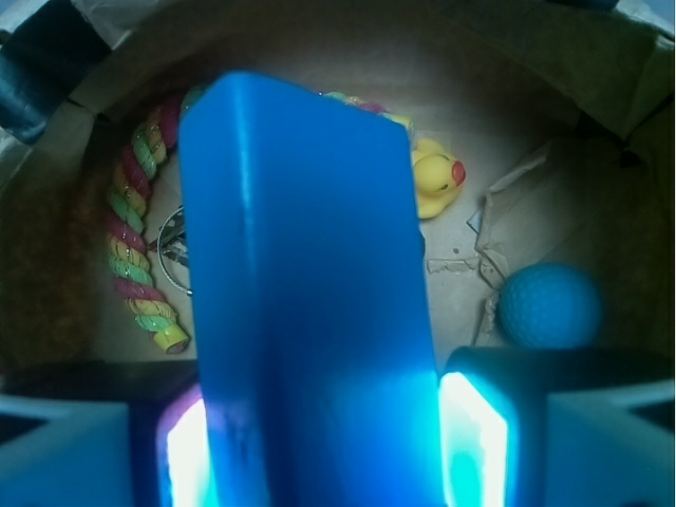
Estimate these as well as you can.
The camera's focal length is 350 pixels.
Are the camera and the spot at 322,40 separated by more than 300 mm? No.
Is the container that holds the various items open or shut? The container is open, as its contents are visible from above.
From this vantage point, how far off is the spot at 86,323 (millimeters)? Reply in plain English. Roughly 171 mm.
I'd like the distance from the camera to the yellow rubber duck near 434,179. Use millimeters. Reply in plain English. About 141 mm.
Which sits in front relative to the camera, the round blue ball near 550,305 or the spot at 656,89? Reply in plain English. The spot at 656,89, by the look of it.
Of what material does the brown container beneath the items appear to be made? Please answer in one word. Cardboard
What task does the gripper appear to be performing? The gripper appears to be holding a blue object above a container of assorted items, either picking it up or putting it down.
